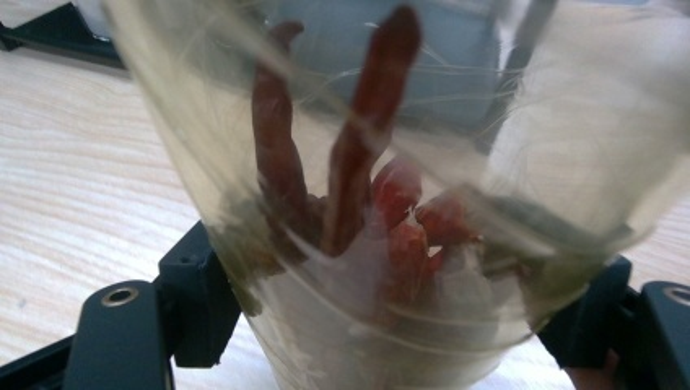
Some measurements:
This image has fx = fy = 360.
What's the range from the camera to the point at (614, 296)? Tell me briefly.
From the viewpoint of this photo, the point at (614, 296) is 6.9 cm away.
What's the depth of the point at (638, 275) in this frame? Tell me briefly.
From where the picture was taken, the point at (638, 275) is about 16.1 cm away.
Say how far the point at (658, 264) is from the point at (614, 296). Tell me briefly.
The distance of the point at (658, 264) from the point at (614, 296) is about 13.6 cm.
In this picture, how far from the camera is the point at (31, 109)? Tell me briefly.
In camera coordinates, the point at (31, 109) has a depth of 24.0 cm.
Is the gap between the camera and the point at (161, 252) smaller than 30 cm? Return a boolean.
True
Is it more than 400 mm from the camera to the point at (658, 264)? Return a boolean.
False
